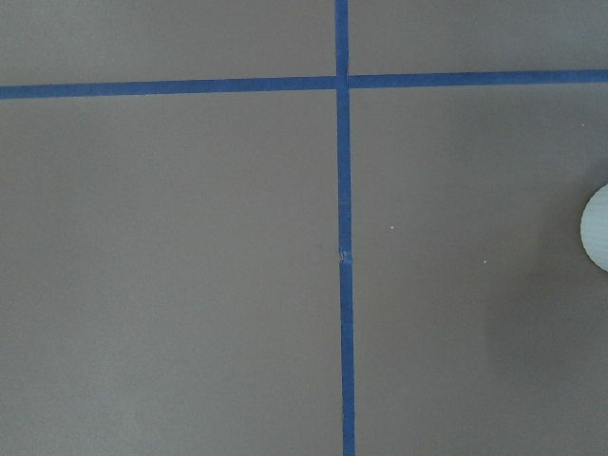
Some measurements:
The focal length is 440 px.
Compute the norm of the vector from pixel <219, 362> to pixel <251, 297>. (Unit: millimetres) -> approx. 59 millimetres
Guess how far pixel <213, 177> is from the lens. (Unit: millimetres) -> approx. 348 millimetres
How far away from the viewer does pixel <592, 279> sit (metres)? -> approx. 0.350 metres
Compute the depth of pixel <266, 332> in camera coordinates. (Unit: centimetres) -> approx. 35.7 centimetres
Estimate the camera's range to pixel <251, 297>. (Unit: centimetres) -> approx. 35.5 centimetres
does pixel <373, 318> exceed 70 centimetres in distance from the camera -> no
